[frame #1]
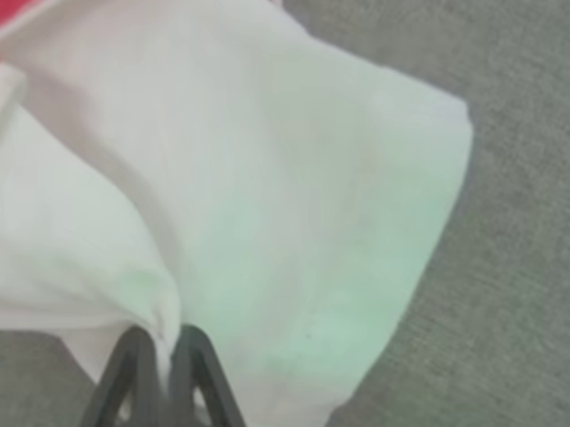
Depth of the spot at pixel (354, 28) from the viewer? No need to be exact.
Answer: Along the camera's viewing axis, the spot at pixel (354, 28) is 176 mm out.
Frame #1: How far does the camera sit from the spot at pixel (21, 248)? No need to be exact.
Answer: From where the picture was taken, the spot at pixel (21, 248) is about 87 mm away.
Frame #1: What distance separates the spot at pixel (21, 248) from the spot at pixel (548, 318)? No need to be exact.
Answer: The estimated distance from the spot at pixel (548, 318) to the spot at pixel (21, 248) is 129 mm.
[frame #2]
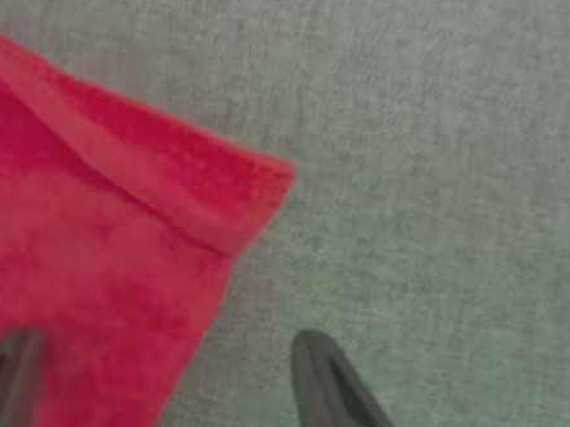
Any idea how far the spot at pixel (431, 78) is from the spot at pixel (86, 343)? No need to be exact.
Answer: The straight-line distance between the spot at pixel (431, 78) and the spot at pixel (86, 343) is 91 mm.
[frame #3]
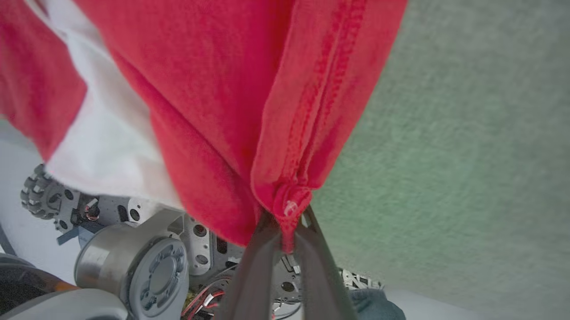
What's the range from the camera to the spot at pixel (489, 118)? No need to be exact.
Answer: The z-distance from the camera to the spot at pixel (489, 118) is 84 mm.
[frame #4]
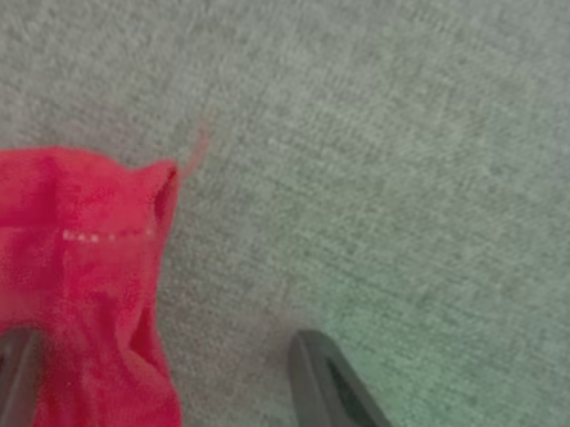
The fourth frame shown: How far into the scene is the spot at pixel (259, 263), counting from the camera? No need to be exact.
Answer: Seen from the camera, the spot at pixel (259, 263) lies at a depth of 110 mm.
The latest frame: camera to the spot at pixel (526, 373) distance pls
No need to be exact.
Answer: The spot at pixel (526, 373) sits 125 mm from the camera.
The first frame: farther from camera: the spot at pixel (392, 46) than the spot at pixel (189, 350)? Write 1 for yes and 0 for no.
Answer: 1
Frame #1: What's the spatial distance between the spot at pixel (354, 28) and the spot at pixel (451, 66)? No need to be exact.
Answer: The Euclidean distance from the spot at pixel (354, 28) to the spot at pixel (451, 66) measures 27 mm.
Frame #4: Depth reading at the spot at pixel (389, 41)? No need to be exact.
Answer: Relative to the camera, the spot at pixel (389, 41) sits at a depth of 120 mm.
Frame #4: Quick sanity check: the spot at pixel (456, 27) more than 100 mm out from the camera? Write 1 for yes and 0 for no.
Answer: 1
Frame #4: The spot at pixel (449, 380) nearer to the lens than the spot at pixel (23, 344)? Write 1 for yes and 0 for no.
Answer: 0
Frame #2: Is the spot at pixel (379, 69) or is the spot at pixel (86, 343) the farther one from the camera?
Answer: Between the spot at pixel (379, 69) and the spot at pixel (86, 343), the greater distance from the camera belongs to the spot at pixel (379, 69).
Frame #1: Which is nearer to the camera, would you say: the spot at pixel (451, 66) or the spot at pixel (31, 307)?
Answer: When the spot at pixel (451, 66) and the spot at pixel (31, 307) are compared by distance to the camera, the closer is the spot at pixel (31, 307).
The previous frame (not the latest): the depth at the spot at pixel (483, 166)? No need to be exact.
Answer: In camera coordinates, the spot at pixel (483, 166) has a depth of 94 mm.
